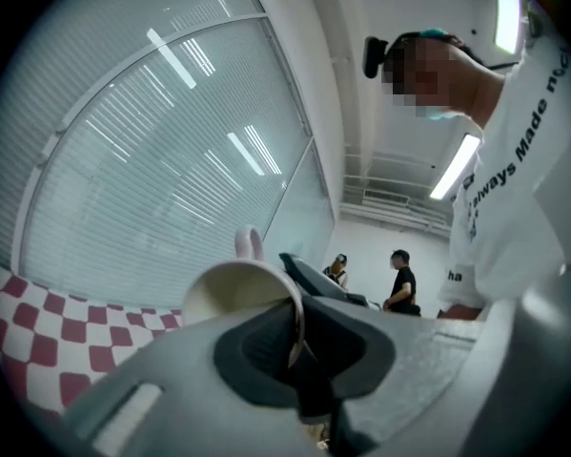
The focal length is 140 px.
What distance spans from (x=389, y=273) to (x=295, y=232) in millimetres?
2397

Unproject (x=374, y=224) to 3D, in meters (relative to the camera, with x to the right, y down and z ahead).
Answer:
(2.047, -0.087, 2.990)

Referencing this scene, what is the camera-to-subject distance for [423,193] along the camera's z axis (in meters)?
2.16

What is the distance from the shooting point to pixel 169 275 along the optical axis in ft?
1.66

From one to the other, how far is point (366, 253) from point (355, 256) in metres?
0.26

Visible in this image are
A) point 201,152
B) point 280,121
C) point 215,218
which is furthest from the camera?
point 280,121

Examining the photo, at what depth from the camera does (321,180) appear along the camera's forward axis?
5.914 feet

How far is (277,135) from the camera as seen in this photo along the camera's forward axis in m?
0.89

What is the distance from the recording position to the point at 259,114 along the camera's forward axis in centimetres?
70.9

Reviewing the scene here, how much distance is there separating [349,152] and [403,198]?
1.39 meters

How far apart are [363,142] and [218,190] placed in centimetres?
241.7

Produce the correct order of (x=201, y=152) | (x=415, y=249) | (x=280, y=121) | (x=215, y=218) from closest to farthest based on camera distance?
1. (x=201, y=152)
2. (x=215, y=218)
3. (x=280, y=121)
4. (x=415, y=249)

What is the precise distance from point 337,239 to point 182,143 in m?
3.09

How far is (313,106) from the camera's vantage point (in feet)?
3.68

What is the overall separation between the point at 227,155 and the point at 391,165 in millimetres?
2801

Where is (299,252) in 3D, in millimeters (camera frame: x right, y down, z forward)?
(167, 280, 1662)

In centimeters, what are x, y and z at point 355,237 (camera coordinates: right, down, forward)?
(154.5, 19.3, 299.0)

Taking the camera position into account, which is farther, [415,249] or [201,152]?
[415,249]

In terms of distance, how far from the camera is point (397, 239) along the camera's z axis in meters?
2.67

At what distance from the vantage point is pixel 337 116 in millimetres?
1749

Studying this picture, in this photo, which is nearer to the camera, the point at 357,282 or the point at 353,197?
the point at 357,282

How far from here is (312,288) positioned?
0.13 metres
